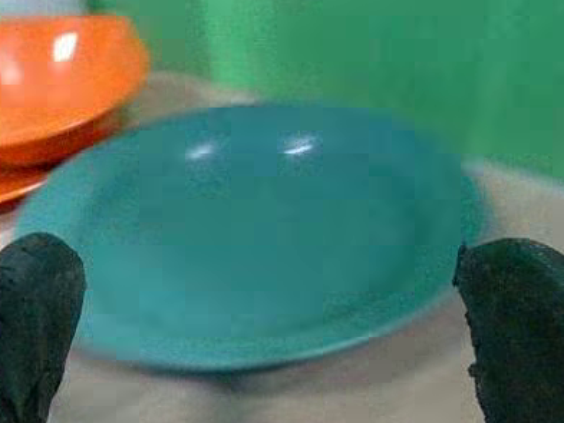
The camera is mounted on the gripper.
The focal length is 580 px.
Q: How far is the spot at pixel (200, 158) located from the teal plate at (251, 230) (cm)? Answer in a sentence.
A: From the spot at pixel (200, 158) to the teal plate at (251, 230) it is 7.5 cm.
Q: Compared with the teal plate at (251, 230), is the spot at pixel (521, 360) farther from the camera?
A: No
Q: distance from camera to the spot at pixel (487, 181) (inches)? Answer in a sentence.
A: The spot at pixel (487, 181) appears at a camera distance of 12.8 in.
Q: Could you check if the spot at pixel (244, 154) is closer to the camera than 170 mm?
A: No
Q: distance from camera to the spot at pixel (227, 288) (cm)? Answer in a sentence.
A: The distance between the lens and the spot at pixel (227, 288) is 24.8 cm.
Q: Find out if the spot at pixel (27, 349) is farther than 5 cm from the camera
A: Yes
